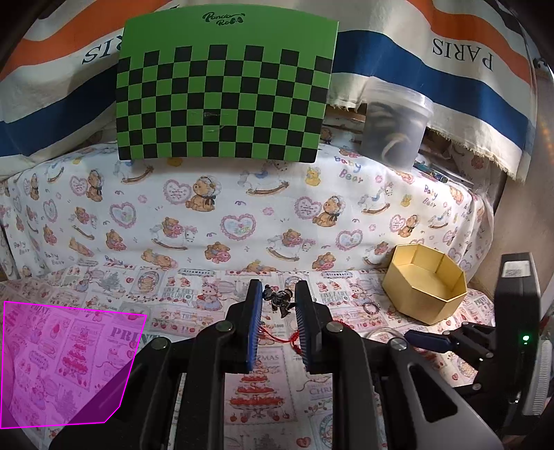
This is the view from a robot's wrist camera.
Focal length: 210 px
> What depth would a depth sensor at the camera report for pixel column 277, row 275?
0.249m
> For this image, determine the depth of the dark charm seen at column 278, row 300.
0.132m
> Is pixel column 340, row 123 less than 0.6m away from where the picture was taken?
Yes
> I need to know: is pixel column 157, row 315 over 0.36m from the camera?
No
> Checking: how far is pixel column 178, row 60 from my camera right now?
0.105m
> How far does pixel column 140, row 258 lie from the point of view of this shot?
0.221m
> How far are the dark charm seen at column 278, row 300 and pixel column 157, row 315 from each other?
0.129m
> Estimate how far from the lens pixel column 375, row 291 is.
0.243m
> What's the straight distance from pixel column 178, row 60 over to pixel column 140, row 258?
0.218m
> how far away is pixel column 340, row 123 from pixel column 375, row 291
0.240m
